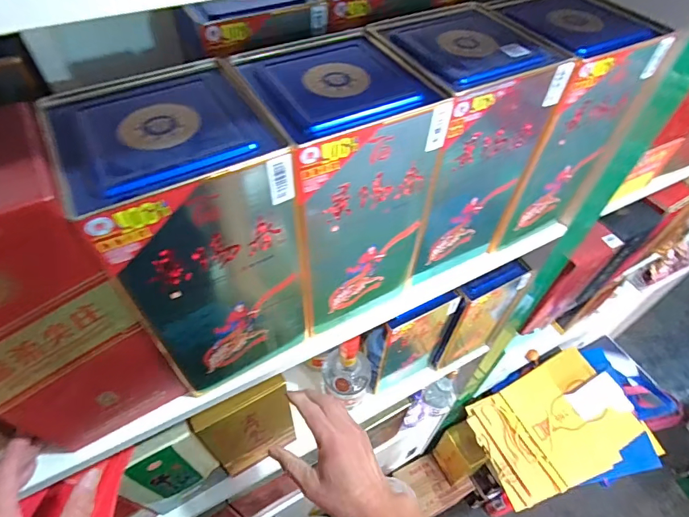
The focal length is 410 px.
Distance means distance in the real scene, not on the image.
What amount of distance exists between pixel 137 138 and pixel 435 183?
0.259 meters

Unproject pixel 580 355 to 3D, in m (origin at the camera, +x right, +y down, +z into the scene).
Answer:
(0.747, 0.307, 1.314)

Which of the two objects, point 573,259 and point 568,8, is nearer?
point 568,8

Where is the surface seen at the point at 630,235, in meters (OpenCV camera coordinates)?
(0.570, -0.046, 0.829)

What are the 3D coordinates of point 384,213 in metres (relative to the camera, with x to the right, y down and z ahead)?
(0.037, -0.042, 0.387)

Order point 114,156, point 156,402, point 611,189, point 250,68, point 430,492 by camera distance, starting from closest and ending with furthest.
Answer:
point 114,156 < point 250,68 < point 156,402 < point 611,189 < point 430,492

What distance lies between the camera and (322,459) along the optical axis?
1.501 feet

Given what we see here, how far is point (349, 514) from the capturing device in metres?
0.439

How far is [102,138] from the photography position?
0.922 feet

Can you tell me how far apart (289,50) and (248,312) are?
0.245 m

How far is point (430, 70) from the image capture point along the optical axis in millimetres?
364

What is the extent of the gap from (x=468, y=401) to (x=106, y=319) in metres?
1.210

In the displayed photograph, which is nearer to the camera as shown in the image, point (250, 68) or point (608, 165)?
point (250, 68)

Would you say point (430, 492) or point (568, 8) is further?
point (430, 492)

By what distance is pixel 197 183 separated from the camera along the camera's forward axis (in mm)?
261

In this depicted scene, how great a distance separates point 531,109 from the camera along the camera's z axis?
0.397m

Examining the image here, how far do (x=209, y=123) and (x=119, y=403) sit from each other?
0.285m

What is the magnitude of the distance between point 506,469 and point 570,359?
0.399 meters

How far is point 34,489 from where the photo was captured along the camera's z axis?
1.303 ft

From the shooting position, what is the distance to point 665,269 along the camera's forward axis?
149.7cm

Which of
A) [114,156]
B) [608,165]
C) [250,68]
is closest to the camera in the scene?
[114,156]

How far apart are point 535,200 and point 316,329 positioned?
323 mm

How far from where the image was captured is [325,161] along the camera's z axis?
30.5cm
